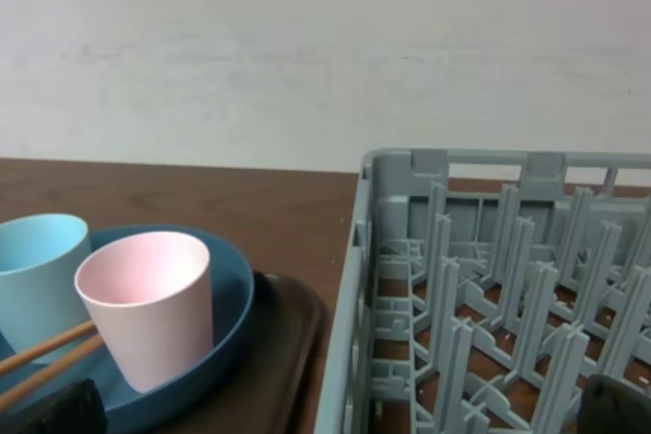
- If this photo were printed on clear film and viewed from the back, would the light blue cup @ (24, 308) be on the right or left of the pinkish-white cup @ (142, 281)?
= right
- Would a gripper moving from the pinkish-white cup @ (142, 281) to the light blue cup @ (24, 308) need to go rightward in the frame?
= no
